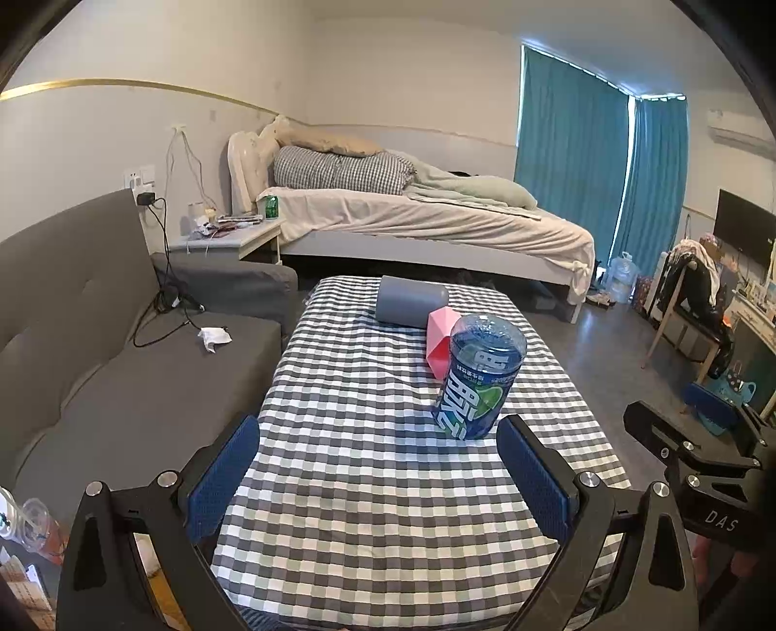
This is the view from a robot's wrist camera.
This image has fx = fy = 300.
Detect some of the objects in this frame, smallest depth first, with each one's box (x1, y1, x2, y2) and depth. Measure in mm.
blue plastic bottle: [433, 314, 527, 440], 232 mm
pink paper object: [426, 306, 461, 380], 375 mm
gray cylinder: [375, 276, 448, 329], 427 mm
white crumpled tissue: [198, 327, 232, 353], 688 mm
green can: [265, 196, 278, 219], 1308 mm
white bed: [230, 156, 595, 323], 1412 mm
checkered pillow: [274, 146, 415, 195], 1531 mm
large water jug: [605, 251, 639, 303], 1998 mm

